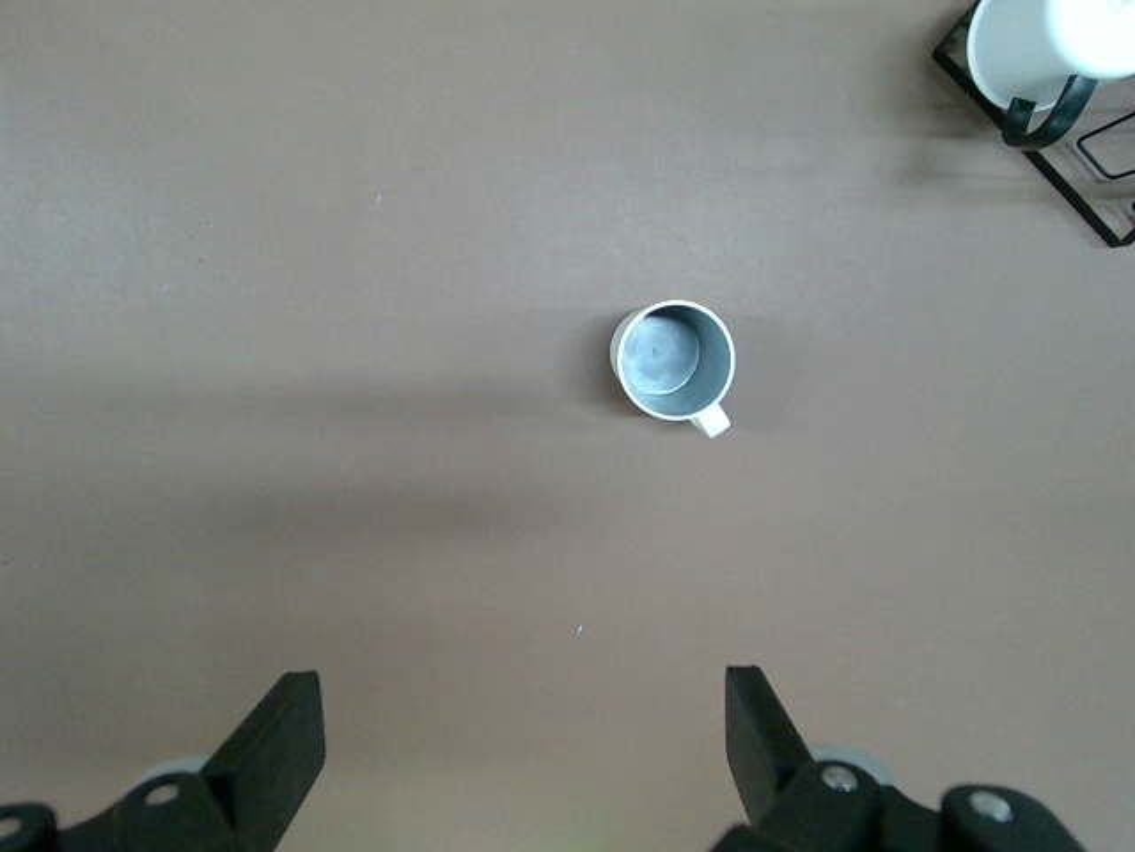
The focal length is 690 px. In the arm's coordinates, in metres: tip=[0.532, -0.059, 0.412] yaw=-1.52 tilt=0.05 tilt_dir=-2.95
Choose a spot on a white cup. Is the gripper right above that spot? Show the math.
White cup: pixel (671, 350)
Going straight down, the gripper lands at: (550, 417)
Error right in the image ≈ 0.101 m
Error up in the image ≈ 0.055 m
Image right, in the arm's axes = (cos(yaw), sin(yaw)) = (cos(-1.52), sin(-1.52)) = (0.051, -0.999)
Image up, in the arm's axes = (-sin(yaw), cos(yaw)) = (0.999, 0.051)
Move = error right × image right + error up × image up = 0.101 × (0.051, -0.999) + 0.055 × (0.999, 0.051) = (0.060, -0.098) m
New position = tip + move = (0.532, -0.059) + (0.060, -0.098) = (0.592, -0.157) m
Length of the move = √(0.060² + (-0.098)²) = 0.115 m
Lined up (within 0.02 m)? 0.115 ≥ 0.02, so no
